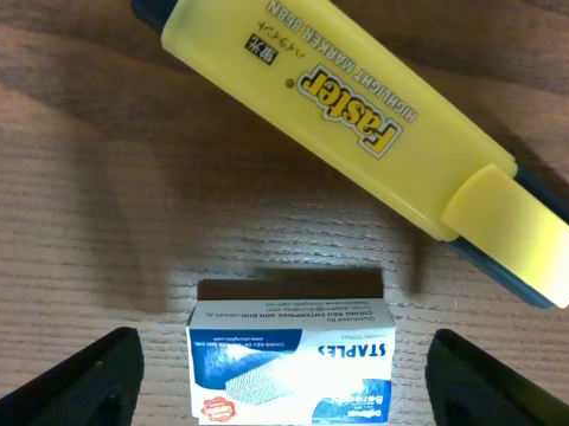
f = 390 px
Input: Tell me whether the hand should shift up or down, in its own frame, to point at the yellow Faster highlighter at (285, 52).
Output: up
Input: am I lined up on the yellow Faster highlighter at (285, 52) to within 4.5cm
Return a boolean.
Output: False
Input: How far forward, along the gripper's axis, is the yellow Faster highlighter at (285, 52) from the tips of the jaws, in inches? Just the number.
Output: 0.3
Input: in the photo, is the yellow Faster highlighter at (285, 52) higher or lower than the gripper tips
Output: Higher
